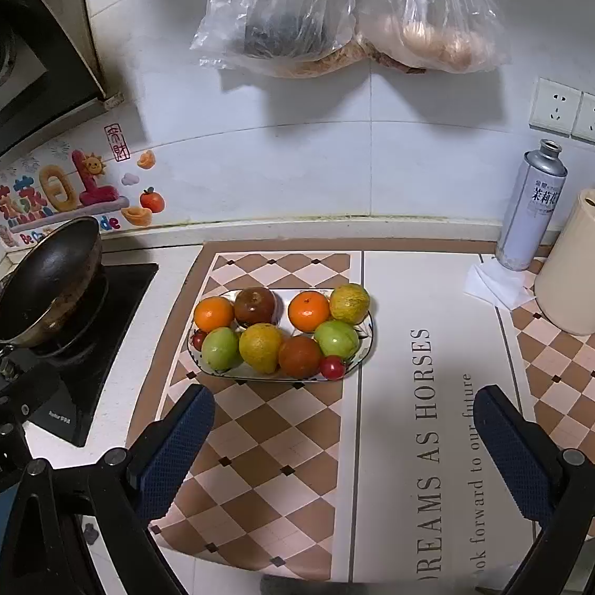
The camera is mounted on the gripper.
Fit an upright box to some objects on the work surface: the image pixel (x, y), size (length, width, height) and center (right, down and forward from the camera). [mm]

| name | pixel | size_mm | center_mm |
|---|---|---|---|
| white tissue | [489, 281] | [117, 104, 22] | [346, -28, 473] |

